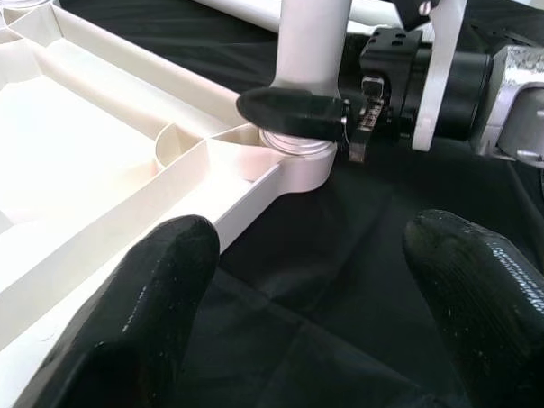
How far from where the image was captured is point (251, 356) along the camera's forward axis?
0.20 metres

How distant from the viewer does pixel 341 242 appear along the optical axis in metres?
0.24

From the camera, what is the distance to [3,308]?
0.555 feet

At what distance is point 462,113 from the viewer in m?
0.18

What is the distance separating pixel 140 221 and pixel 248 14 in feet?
0.91

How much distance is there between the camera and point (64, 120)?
284mm

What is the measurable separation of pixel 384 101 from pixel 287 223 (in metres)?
0.10

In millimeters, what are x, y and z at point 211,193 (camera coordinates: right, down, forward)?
(-39, -7, 239)

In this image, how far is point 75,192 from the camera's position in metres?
0.24

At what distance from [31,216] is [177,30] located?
269 mm

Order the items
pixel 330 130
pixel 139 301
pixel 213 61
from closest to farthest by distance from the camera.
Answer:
pixel 139 301, pixel 330 130, pixel 213 61

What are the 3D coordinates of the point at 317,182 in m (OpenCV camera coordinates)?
(0.031, -0.015, 0.249)

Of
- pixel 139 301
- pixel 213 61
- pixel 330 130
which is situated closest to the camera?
pixel 139 301

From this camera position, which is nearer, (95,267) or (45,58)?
(95,267)

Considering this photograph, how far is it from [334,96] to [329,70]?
1.6cm

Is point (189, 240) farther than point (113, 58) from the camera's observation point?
No

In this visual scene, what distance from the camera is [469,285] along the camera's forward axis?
6.9 cm

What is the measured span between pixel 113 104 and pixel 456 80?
236 mm

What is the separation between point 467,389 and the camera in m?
0.07

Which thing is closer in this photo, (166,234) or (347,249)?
(166,234)

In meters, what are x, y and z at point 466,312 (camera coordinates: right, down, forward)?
(0.038, 0.021, 0.070)

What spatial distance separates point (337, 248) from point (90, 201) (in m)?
0.16

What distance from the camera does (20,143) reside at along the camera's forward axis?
26.7 cm
